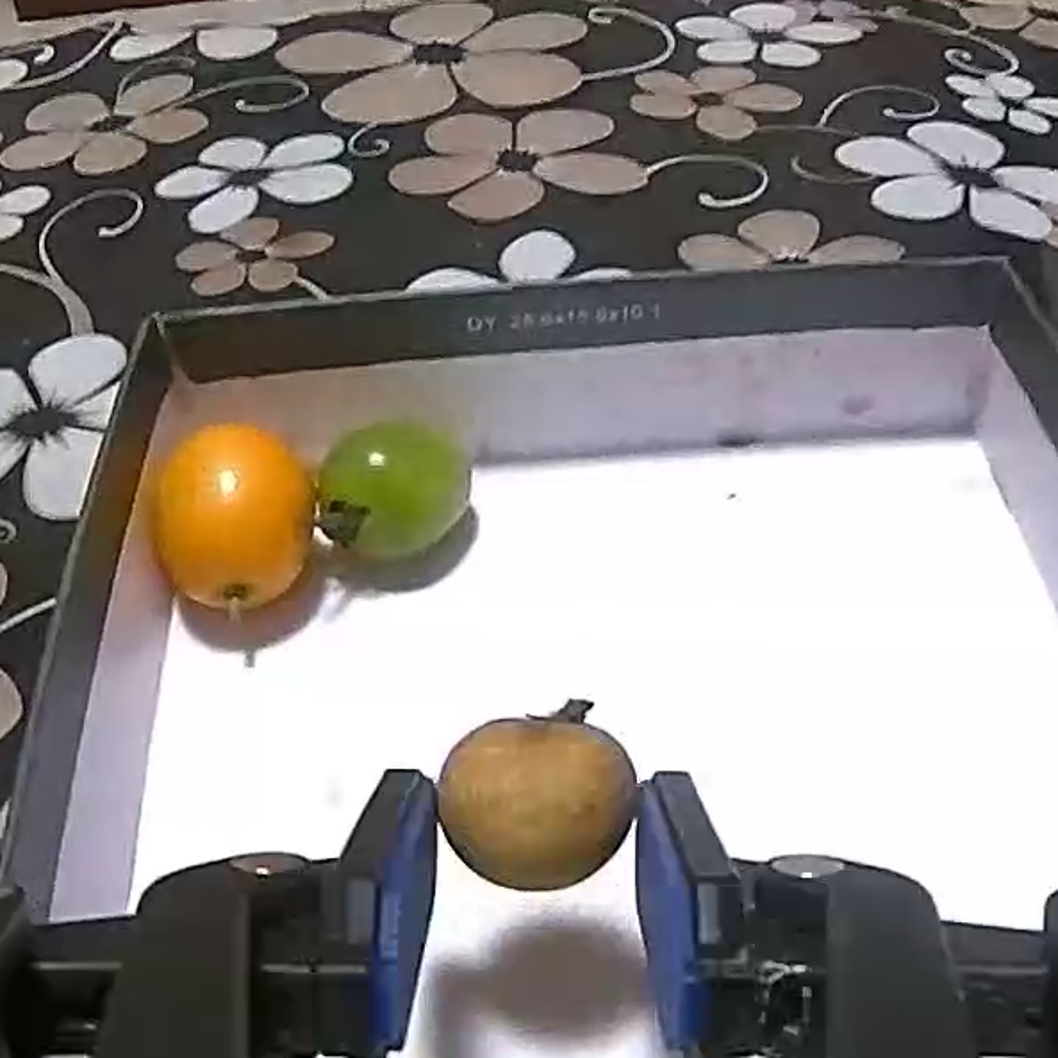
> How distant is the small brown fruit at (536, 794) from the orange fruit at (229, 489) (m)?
0.106
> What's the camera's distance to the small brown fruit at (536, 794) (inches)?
5.9
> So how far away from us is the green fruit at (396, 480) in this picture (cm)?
24.5
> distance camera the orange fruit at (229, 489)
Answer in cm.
23.4
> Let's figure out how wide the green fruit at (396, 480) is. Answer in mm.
28
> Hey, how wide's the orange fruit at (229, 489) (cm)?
2.9
